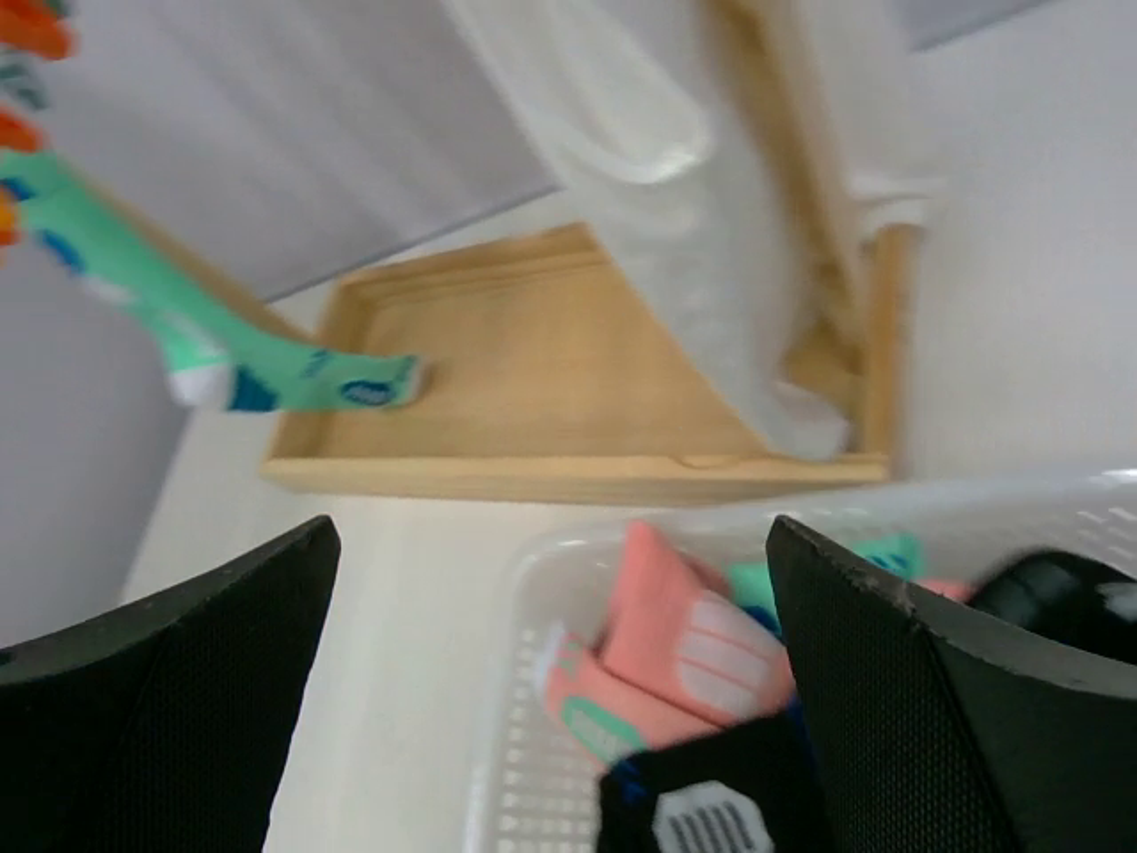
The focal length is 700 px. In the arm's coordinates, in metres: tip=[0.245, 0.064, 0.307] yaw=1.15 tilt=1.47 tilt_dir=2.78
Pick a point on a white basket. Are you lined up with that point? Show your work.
White basket: at (535, 781)
Where the gripper would land, going straight down: (844, 738)
Offset right in the image ≈ -0.146 m
Offset up in the image ≈ -0.018 m
Image right, in the arm's axes = (cos(yaw), sin(yaw)) = (cos(1.15), sin(1.15)) = (0.408, 0.913)
Image up, in the arm's axes = (-sin(yaw), cos(yaw)) = (-0.913, 0.408)
Move = offset right × image right + offset up × image up = -0.146 × (0.408, 0.913) + (-0.018) × (-0.913, 0.408) = (-0.043, -0.141) m
New position = tip + move = (0.245, 0.064) + (-0.043, -0.141) = (0.202, -0.077) m
Distance to move = √((-0.043)² + (-0.141)²) = 0.147 m
Lined up (within 0.02 m)? 0.147 ≥ 0.02, so no
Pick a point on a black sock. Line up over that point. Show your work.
Black sock: at (736, 789)
Where the gripper would land, going straight down: (844, 738)
Offset right in the image ≈ -0.031 m
Offset up in the image ≈ -0.031 m
Image right, in the arm's axes = (cos(yaw), sin(yaw)) = (cos(1.15), sin(1.15)) = (0.408, 0.913)
Image up, in the arm's axes = (-sin(yaw), cos(yaw)) = (-0.913, 0.408)
Move = offset right × image right + offset up × image up = -0.031 × (0.408, 0.913) + (-0.031) × (-0.913, 0.408) = (0.016, -0.041) m
New position = tip + move = (0.245, 0.064) + (0.016, -0.041) = (0.261, 0.023) m
Distance to move = √(0.016² + (-0.041)²) = 0.044 m
Lined up to begin with (within 0.02 m)? 0.044 ≥ 0.02, so no
